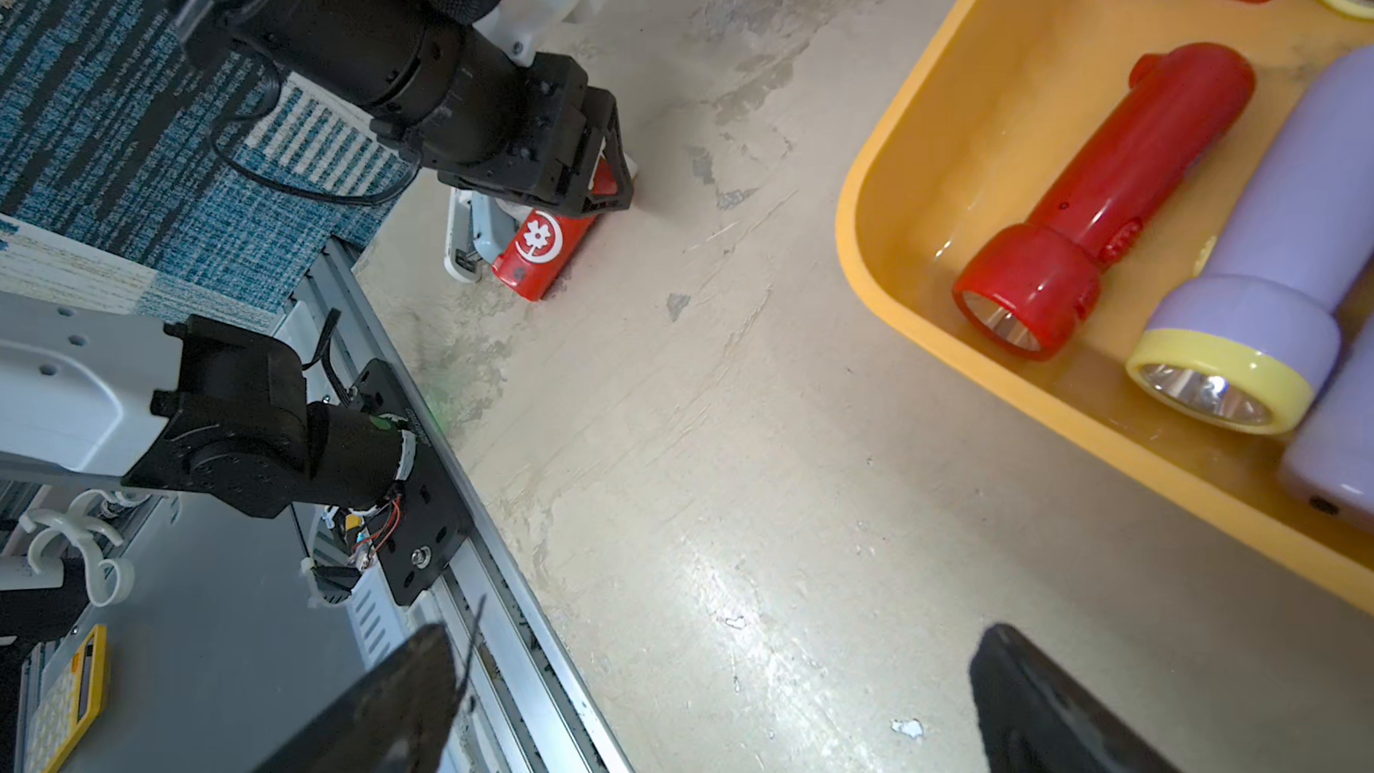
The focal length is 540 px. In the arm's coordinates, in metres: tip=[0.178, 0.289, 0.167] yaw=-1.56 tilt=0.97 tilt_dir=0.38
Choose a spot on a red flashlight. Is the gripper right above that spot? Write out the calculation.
Red flashlight: at (1030, 284)
Spot straight below the gripper: (893, 634)
Error right in the image ≈ 0.072 m
Error up in the image ≈ 0.115 m
Image right, in the arm's axes = (cos(yaw), sin(yaw)) = (cos(-1.56), sin(-1.56)) = (0.011, -1.000)
Image up, in the arm's axes = (-sin(yaw), cos(yaw)) = (1.000, 0.011)
Move = error right * image right + error up * image up = 0.072 * (0.011, -1.000) + 0.115 * (1.000, 0.011) = (0.116, -0.071) m
New position = tip + move = (0.178, 0.289) + (0.116, -0.071) = (0.294, 0.218) m
Length of the move = sqrt(0.116^2 + (-0.071)^2) = 0.136 m
Lined up (within 0.02 m)? 0.136 >= 0.02, so no
